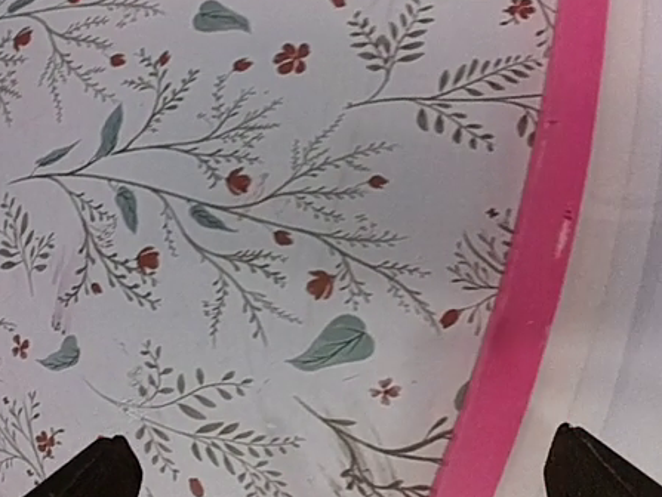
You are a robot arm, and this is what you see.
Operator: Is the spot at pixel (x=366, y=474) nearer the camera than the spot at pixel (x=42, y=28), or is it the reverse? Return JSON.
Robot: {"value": "spot at pixel (x=366, y=474)"}
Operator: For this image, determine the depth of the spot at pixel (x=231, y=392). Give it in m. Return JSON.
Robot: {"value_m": 0.200}
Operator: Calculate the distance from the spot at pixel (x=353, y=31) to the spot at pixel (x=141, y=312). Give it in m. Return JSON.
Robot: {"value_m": 0.156}
